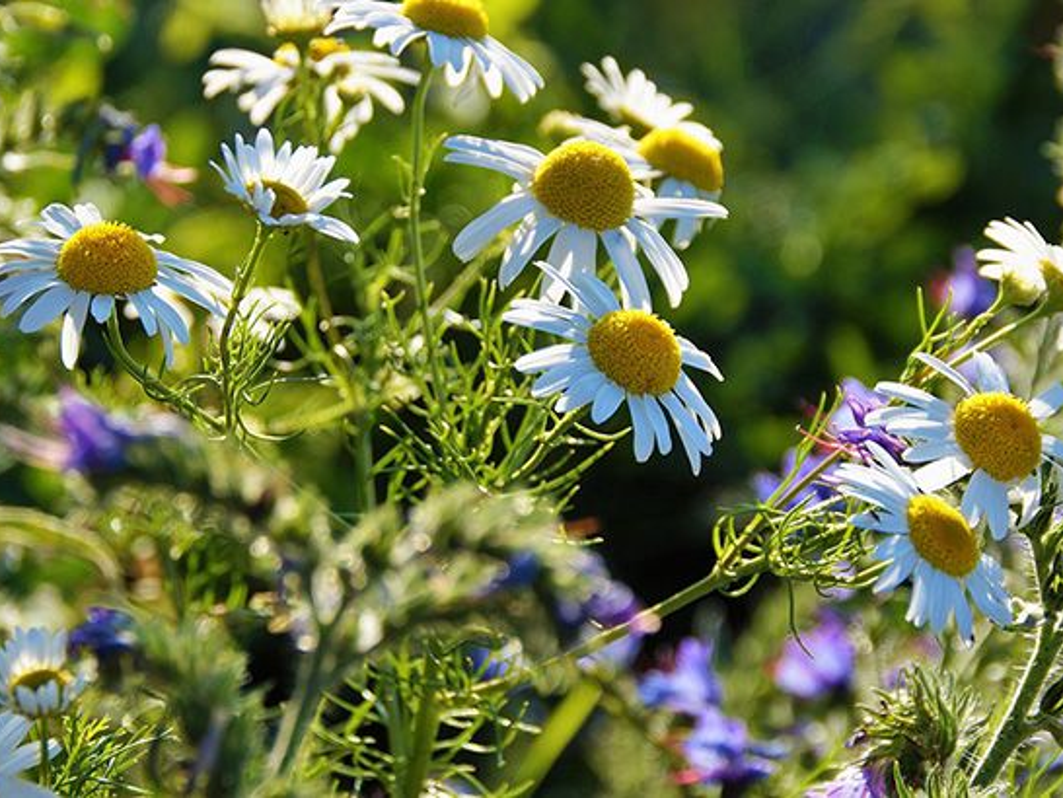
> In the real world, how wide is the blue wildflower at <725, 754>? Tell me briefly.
The width of the blue wildflower at <725, 754> is 1.2 cm.
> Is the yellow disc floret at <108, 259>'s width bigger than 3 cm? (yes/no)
No.
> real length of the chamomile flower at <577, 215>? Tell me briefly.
End to end, the chamomile flower at <577, 215> spans about 3.8 cm.
